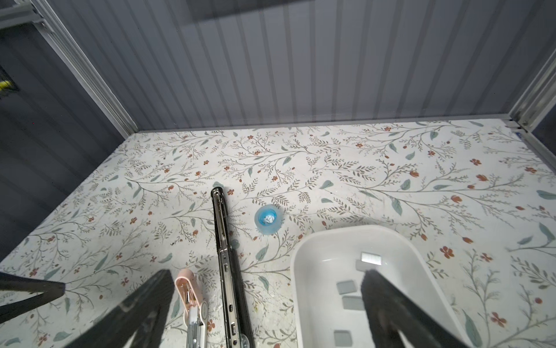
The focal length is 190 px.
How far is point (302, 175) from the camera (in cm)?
45.2
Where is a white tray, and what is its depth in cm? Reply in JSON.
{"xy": [325, 256], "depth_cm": 30.9}
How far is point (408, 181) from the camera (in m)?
0.39
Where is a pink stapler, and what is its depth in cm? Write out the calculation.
Pixel: (195, 312)
Endpoints: (184, 310), (207, 306)
Apparent size = sqrt((207 - 184)**2 + (310 - 306)**2) = 23 px
Real size ~ 3.4 cm
Depth = focal length * real size / apparent size = 190 * 3.4 / 23 = 28.1 cm
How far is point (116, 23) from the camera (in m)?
0.53
